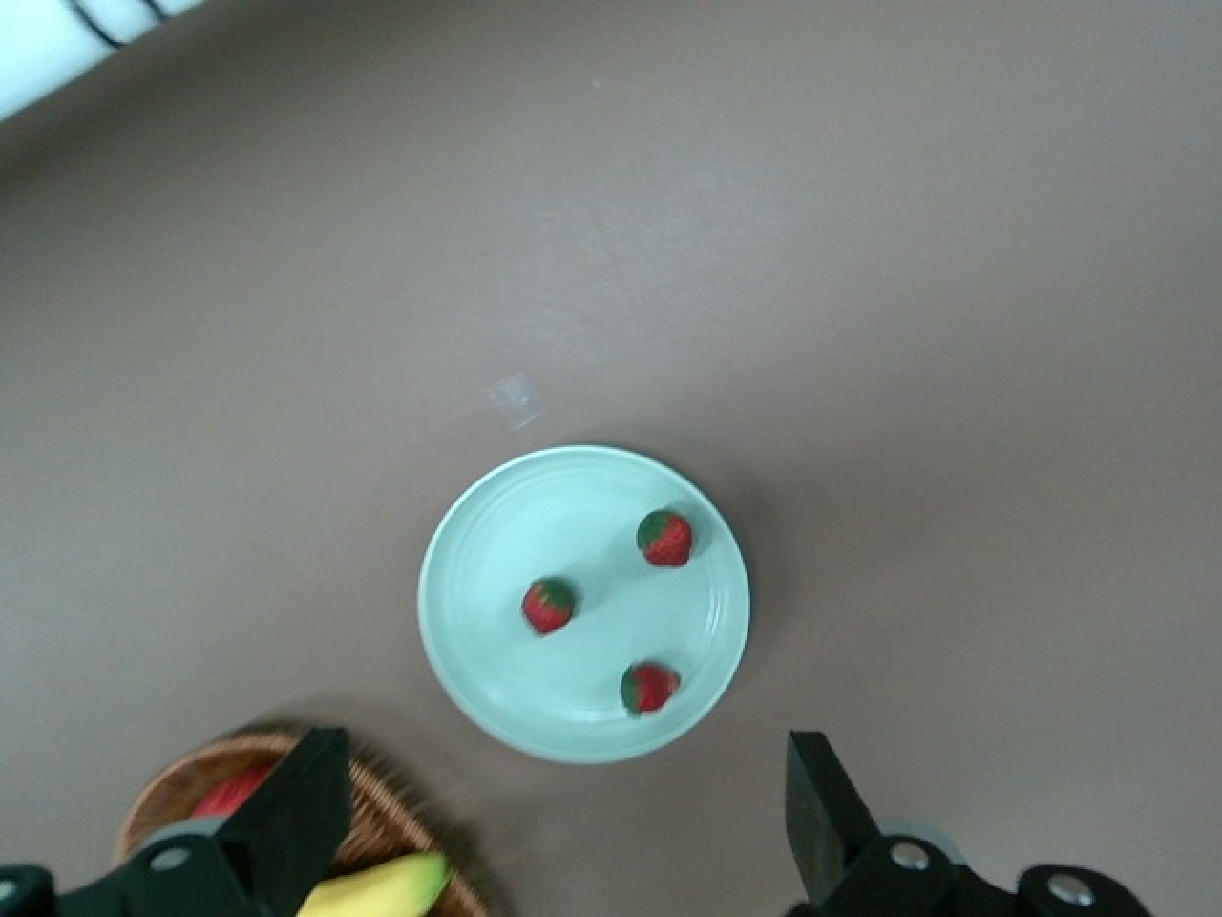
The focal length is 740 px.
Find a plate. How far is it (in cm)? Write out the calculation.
Location: (562, 511)
Edge pixels: (469, 489), (700, 720)
Size in pixels = √((700 - 469)² + (720 - 489)²) = 327 px
Actual size ≈ 19.8 cm
Depth = focal length · actual size / size in pixels = 740 · 19.8 / 327 = 44.8 cm
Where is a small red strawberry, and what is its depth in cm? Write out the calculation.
Location: (663, 533)
Edge pixels: (636, 538), (692, 538)
Size in pixels = 692 - 636 = 56 px
Actual size ≈ 3.2 cm
Depth = focal length · actual size / size in pixels = 740 · 3.2 / 56 = 42.3 cm
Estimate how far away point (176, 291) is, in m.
0.447
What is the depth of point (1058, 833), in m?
0.475
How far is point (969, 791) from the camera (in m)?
0.474
